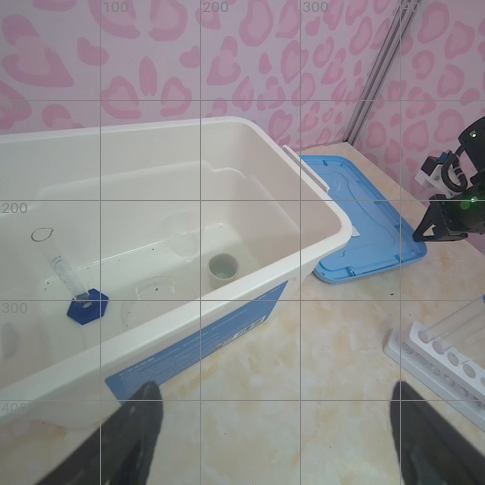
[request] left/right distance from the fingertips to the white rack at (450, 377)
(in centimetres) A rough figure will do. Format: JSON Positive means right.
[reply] {"right_cm": 26}
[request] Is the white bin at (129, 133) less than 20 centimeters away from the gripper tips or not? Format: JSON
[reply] {"estimate": false}
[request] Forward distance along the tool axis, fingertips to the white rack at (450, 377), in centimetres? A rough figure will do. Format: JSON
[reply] {"estimate_cm": 20}
